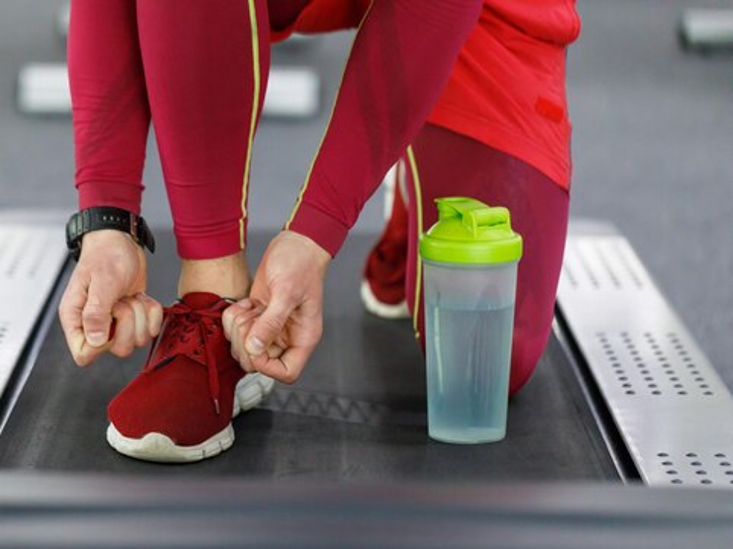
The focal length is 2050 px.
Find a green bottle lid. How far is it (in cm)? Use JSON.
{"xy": [470, 234], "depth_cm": 177.4}
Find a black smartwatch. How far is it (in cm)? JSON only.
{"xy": [107, 222], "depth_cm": 180.8}
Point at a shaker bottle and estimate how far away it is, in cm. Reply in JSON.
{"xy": [469, 320], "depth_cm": 182.6}
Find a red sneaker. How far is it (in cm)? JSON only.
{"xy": [184, 390], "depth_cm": 180.8}
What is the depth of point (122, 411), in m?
1.814
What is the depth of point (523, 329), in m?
1.974
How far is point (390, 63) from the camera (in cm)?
178.4
